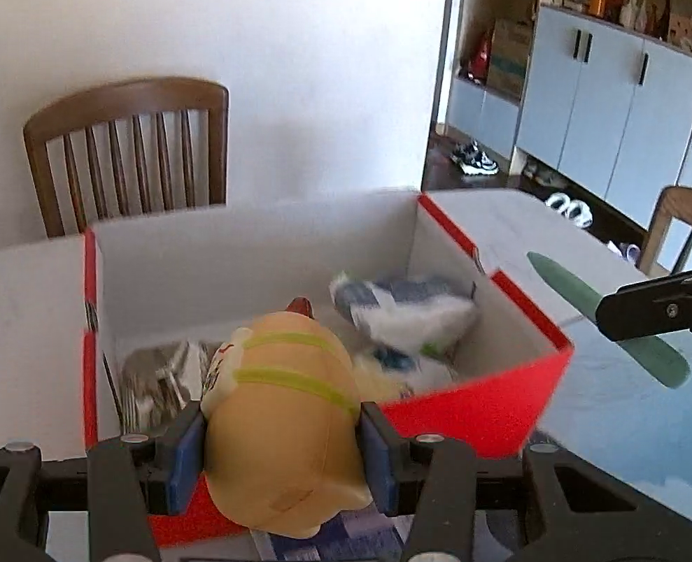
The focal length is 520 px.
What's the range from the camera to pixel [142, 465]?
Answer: around 0.098 m
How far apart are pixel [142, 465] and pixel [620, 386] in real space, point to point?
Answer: around 0.448 m
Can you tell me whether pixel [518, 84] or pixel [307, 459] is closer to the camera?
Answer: pixel [307, 459]
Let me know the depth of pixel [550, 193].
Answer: around 2.592 m
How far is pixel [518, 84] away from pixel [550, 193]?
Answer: around 0.606 m
